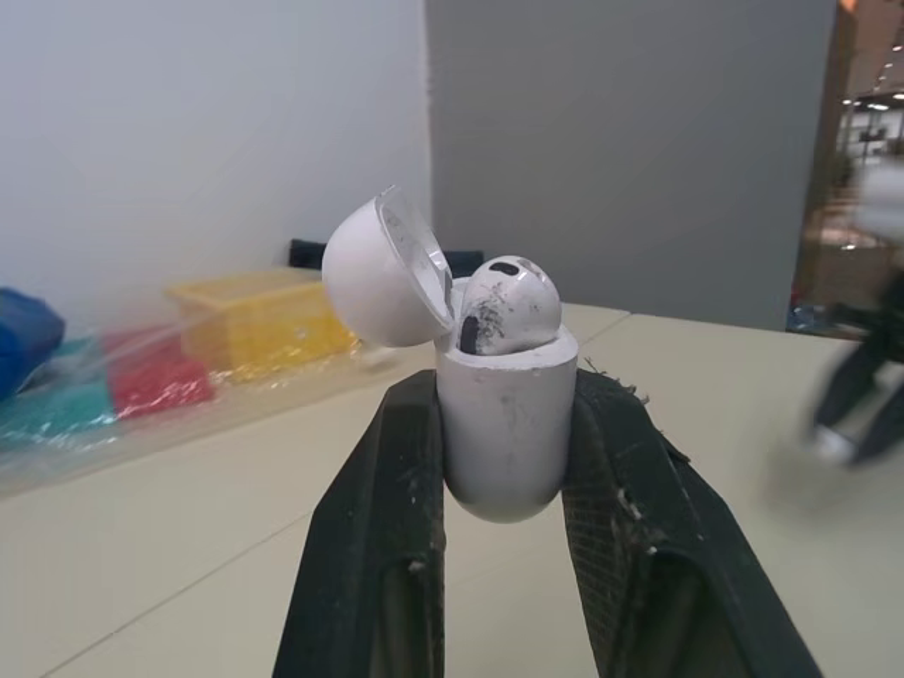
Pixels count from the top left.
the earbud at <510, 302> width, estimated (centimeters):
1.4
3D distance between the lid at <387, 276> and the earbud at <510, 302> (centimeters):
1.7
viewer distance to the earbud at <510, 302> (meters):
0.074
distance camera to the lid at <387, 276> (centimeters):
7.0
